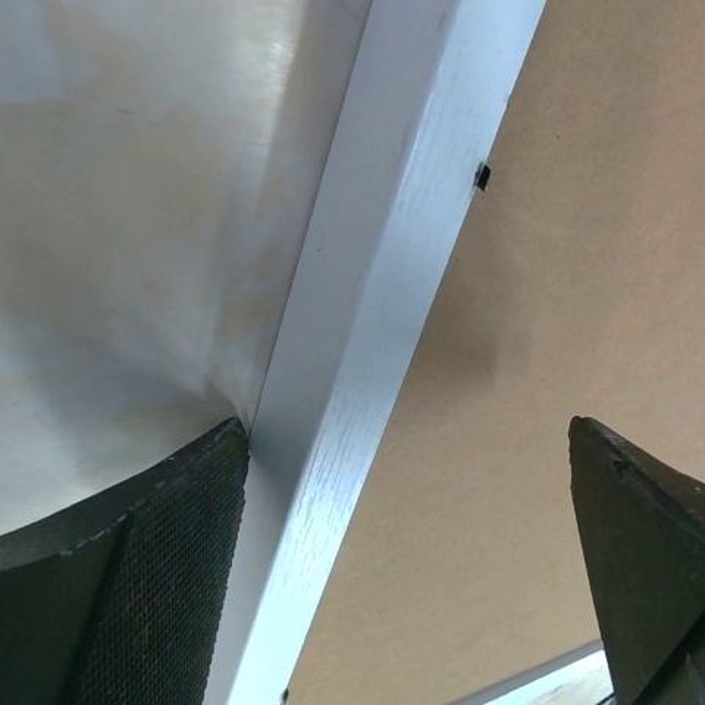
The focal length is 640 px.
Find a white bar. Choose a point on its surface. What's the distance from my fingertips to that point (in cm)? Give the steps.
Where the fingertips would meet: at (410, 435), depth ≈ 14.9 cm
White bar: at (444, 47), depth ≈ 10.2 cm
Forward = object depth − fingertip depth = 10.2 − 14.9 = -4.7 cm
Right of the fingertips ≈ 0.6 cm
Down from the fingertips ≈ -6.9 cm
Distance = √(forward² + right² + down²) = √((-4.7)² + 0.6² + (-6.9)²) = 8.4 cm
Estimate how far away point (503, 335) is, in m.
0.167
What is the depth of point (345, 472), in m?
0.138
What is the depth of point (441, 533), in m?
0.199
